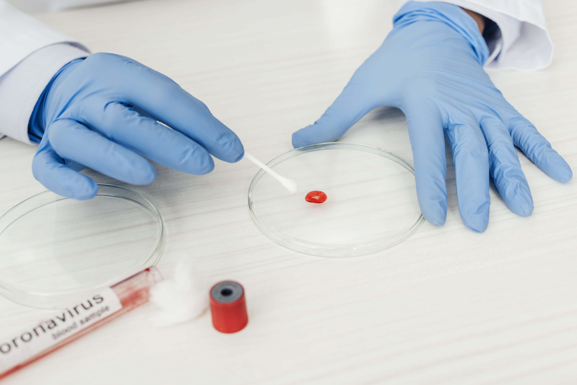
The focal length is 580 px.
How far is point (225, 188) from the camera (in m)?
0.350
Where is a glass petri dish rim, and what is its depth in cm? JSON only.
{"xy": [330, 247], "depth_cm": 30.3}
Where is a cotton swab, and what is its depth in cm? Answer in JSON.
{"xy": [274, 175], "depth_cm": 33.8}
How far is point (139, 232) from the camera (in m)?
0.318
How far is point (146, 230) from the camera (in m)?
0.319
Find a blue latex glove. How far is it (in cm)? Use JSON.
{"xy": [120, 126], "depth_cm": 31.7}
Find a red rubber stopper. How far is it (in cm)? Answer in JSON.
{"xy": [228, 307], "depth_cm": 25.8}
